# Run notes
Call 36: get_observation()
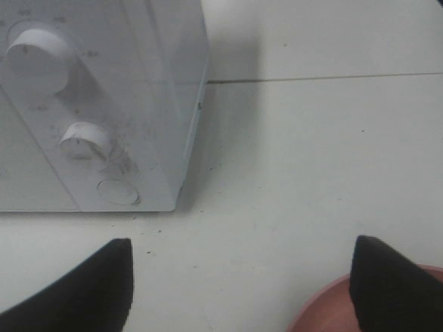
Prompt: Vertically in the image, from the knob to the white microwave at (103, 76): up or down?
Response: up

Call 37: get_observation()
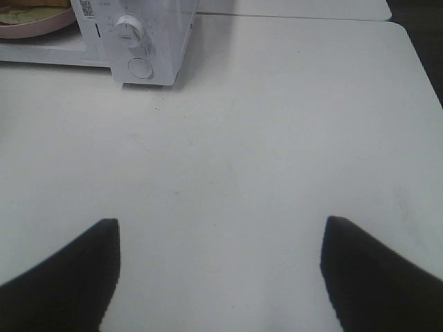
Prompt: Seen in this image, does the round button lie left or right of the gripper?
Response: left

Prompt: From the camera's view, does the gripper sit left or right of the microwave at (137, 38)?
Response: right

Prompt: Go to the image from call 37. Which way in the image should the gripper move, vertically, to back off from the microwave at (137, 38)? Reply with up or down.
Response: down

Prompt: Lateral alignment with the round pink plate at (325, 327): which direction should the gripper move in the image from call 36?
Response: right

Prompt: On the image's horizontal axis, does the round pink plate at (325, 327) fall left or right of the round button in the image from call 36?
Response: right

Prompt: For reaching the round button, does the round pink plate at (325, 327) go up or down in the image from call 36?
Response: up

